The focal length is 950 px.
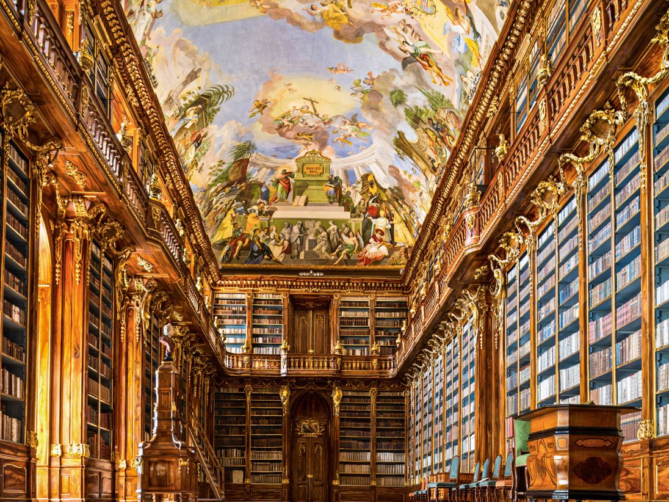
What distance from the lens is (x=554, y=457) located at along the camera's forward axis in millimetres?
9056

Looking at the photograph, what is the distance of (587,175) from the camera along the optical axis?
11632 millimetres

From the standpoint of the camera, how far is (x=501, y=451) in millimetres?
16286

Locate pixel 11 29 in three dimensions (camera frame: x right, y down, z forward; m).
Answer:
(-2.97, -2.03, 8.77)

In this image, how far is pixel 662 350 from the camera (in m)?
8.79

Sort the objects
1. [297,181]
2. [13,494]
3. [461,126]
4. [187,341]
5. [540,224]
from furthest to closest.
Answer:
1. [297,181]
2. [187,341]
3. [461,126]
4. [540,224]
5. [13,494]

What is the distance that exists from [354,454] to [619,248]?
20.5m

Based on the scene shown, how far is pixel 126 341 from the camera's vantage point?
17.7 m

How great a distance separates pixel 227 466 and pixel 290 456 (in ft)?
6.54

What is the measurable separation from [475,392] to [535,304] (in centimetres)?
456

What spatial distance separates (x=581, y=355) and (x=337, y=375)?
60.2ft

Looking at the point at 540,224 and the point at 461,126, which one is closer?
the point at 540,224

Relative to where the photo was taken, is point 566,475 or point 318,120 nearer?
point 566,475

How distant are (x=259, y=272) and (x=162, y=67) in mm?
11509

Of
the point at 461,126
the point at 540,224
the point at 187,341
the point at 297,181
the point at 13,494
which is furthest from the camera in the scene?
the point at 297,181

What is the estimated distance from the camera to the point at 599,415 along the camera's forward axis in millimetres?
8850

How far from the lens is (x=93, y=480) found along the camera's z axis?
46.2 feet

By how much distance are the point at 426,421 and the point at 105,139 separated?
15.3m

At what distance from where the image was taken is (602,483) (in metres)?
8.82

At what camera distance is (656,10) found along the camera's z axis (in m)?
8.35

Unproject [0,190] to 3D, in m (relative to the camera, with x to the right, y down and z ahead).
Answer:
(-3.61, -0.66, 10.30)

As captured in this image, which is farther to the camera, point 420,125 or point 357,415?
point 357,415

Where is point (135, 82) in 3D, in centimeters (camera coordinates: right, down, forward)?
(-355, -301, 1702)
